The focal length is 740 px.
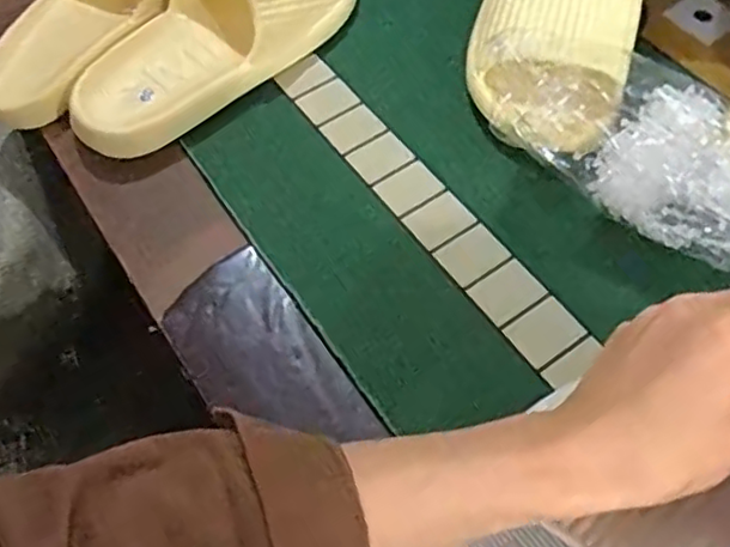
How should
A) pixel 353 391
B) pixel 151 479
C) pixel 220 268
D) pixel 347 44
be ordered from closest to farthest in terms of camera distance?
pixel 151 479, pixel 353 391, pixel 220 268, pixel 347 44

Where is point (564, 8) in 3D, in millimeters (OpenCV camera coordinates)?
(132, -175, 486)

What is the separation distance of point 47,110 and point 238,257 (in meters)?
0.183

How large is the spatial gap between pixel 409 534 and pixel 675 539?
109 millimetres

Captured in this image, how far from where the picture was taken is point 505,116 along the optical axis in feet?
1.448

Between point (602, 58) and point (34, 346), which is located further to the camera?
point (34, 346)

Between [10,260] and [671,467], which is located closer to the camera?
[671,467]

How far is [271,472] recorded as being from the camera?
303mm

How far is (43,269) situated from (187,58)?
181 mm

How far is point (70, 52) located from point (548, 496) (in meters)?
0.432

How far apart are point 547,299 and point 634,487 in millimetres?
155

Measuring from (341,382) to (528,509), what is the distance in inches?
5.41

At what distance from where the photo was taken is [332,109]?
513 mm

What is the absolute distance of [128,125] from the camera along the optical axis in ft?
1.584

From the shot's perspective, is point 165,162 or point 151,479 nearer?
point 151,479

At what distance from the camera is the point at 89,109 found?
48.6 cm

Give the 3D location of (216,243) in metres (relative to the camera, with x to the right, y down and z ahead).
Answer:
(-0.094, -0.019, 0.457)

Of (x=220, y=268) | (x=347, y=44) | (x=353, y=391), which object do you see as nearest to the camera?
(x=353, y=391)

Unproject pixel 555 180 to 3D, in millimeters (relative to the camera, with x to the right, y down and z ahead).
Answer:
(118, -59, 466)

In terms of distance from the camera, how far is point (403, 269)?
0.449m

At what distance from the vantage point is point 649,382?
29.8 centimetres

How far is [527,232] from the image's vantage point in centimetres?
45.7

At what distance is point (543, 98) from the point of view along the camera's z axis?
1.459 ft
